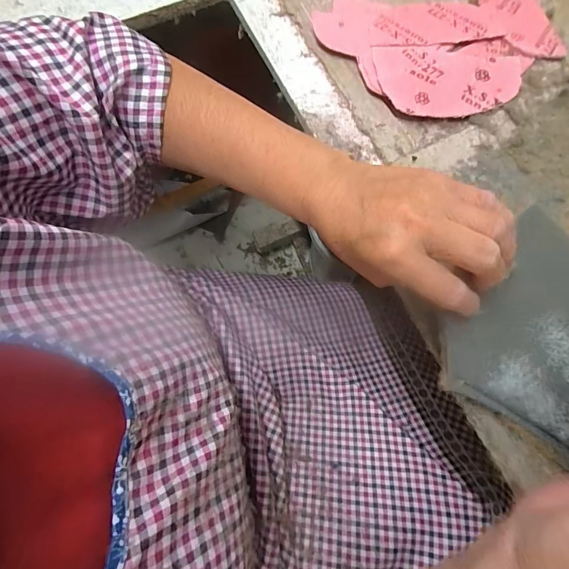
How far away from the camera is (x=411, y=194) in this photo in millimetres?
222

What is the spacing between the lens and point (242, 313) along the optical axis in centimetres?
47.9

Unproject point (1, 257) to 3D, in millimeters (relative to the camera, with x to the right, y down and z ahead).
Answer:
(-146, -15, 199)

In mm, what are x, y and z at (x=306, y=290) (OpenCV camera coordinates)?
(32, 6, 552)

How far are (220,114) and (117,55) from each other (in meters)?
0.078

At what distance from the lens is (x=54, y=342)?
0.211m

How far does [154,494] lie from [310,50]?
41.3 centimetres

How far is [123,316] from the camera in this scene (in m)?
0.255

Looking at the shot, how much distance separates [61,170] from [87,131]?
3.1cm

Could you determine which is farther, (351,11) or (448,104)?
(351,11)

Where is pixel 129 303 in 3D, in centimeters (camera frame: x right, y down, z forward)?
(-10.7, 1.2, 26.9)

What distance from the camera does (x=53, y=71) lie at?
0.776ft

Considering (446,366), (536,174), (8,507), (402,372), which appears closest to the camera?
(8,507)

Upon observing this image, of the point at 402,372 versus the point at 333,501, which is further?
the point at 402,372

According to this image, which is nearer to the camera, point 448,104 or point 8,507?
point 8,507

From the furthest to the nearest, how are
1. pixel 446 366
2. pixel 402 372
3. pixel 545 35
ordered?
pixel 402 372
pixel 545 35
pixel 446 366

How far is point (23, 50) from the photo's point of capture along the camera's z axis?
0.229m

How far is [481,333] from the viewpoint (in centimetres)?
26.6

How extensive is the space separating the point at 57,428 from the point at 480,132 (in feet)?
1.279

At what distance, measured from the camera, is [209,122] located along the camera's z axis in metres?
0.264

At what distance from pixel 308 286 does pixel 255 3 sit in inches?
14.29

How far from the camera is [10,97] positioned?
0.707 feet
